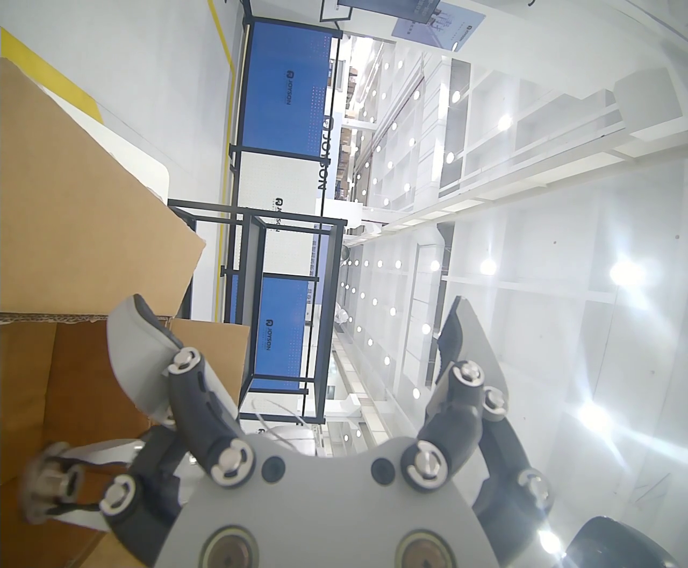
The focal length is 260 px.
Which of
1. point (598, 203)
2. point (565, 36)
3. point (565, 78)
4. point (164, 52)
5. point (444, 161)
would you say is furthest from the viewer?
point (444, 161)

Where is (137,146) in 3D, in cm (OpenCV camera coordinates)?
(-104.7, -78.2, 134.5)

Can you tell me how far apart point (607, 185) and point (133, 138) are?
5154 millimetres

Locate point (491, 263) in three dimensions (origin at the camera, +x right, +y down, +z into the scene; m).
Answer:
(2.667, -0.423, 4.163)

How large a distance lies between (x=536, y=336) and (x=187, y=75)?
4959 millimetres

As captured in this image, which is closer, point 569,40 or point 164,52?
point 164,52

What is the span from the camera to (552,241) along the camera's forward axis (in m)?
3.592

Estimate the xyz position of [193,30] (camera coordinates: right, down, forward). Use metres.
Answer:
(-0.948, -1.812, 1.661)

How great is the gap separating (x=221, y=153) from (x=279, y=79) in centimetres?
108.9

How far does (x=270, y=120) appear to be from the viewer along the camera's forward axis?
283.6 cm

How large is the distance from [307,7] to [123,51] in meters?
2.404

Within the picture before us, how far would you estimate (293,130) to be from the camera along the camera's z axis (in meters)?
2.885

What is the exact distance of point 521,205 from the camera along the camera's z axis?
3.991 m

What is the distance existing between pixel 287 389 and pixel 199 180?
2397 millimetres

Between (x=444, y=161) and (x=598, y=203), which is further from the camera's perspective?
(x=444, y=161)

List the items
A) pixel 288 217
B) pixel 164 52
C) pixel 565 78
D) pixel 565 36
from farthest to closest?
pixel 565 78 → pixel 565 36 → pixel 164 52 → pixel 288 217

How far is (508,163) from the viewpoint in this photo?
3.757m

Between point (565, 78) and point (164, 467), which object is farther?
point (565, 78)

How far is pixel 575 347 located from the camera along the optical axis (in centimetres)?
322.6

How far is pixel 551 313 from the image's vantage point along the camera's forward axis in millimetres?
3502

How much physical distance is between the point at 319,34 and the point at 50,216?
381.7cm

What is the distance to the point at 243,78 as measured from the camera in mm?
2723

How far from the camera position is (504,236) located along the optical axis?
4004 mm
